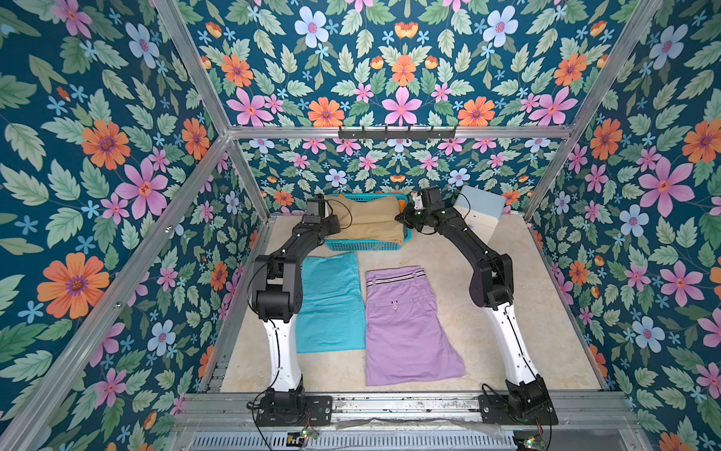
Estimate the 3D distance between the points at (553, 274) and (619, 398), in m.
0.436
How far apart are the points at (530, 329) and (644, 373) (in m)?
0.277
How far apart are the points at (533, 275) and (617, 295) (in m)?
0.260
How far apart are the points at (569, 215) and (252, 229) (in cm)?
125.1
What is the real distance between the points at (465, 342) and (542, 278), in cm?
41.2
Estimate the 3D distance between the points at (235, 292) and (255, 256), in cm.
16.4
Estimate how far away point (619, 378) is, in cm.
79.8
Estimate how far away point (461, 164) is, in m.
1.077
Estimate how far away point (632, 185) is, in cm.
75.6
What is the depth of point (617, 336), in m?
0.808
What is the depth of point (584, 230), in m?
0.932
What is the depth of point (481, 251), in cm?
70.2
